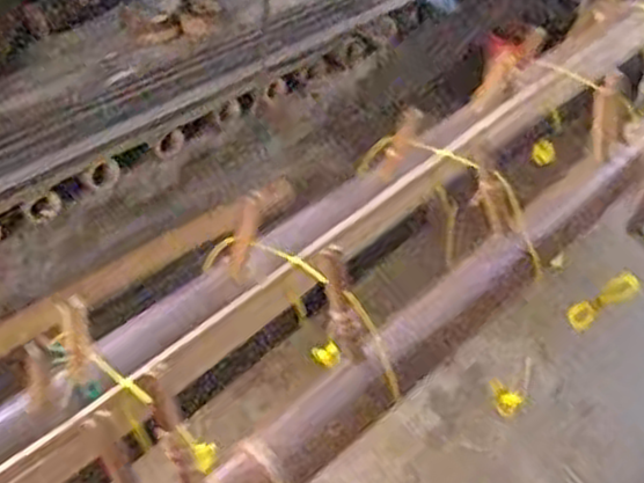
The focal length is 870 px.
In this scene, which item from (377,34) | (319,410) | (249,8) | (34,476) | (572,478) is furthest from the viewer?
(377,34)

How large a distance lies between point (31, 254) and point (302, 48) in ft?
2.350

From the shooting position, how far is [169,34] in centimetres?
168.6

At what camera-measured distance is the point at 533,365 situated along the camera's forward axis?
173.8cm

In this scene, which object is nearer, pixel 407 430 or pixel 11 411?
pixel 11 411

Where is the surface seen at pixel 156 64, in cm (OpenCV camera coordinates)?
(-32.0, -34.3, 169.6)

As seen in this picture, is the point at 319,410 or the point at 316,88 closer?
the point at 319,410

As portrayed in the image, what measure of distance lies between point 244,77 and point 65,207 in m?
0.463

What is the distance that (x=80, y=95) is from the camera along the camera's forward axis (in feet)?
5.426

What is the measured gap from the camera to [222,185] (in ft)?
6.633

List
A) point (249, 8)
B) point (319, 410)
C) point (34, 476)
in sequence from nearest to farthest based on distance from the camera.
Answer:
1. point (34, 476)
2. point (319, 410)
3. point (249, 8)

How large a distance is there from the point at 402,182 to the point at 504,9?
174.2 centimetres

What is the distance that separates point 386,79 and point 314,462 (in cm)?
169.0

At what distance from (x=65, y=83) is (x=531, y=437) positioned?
3.603ft

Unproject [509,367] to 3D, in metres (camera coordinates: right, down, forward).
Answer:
(0.370, 0.249, 1.724)

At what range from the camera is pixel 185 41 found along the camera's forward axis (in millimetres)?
1694

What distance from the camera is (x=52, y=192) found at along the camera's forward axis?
1677 mm

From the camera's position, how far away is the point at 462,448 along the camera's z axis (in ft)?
5.278

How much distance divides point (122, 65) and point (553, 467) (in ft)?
3.619

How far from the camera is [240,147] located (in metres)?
1.981

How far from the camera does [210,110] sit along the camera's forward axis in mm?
1848

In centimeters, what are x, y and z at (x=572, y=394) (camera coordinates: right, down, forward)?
(49.4, 30.1, 171.7)

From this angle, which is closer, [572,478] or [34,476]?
[34,476]
